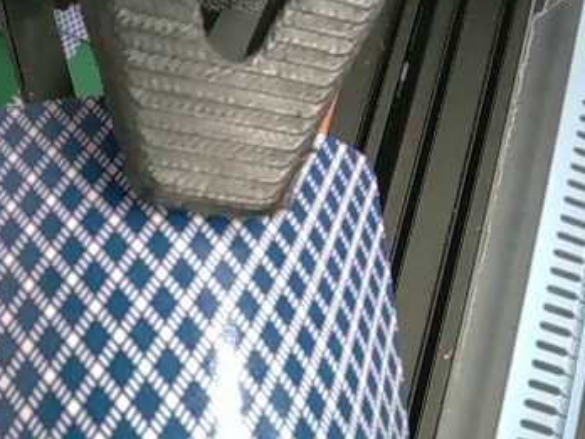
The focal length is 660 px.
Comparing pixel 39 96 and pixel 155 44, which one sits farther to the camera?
pixel 39 96

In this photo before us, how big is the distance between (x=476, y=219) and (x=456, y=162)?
36 mm

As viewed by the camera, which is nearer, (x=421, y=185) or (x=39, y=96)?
(x=39, y=96)

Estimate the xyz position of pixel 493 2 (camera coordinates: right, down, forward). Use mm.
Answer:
(125, -137, 448)

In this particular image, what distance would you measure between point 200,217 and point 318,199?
0.052 ft

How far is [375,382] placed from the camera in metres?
0.075

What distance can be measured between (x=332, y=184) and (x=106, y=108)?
0.028 metres

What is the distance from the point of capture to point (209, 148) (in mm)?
65

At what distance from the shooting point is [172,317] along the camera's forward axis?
60 millimetres

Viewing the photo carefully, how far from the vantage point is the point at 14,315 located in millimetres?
60

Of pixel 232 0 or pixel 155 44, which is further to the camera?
pixel 232 0

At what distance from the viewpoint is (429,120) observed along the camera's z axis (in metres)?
0.417

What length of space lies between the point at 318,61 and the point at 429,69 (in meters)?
0.369

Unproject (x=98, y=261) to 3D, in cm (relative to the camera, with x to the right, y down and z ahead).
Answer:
(-1.9, 0.4, 6.2)

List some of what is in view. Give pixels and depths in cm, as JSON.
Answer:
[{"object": "deck", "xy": [147, 402], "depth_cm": 5.6}]

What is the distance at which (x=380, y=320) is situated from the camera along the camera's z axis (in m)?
0.081

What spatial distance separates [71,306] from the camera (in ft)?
0.196

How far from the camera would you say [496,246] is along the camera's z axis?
0.395 m
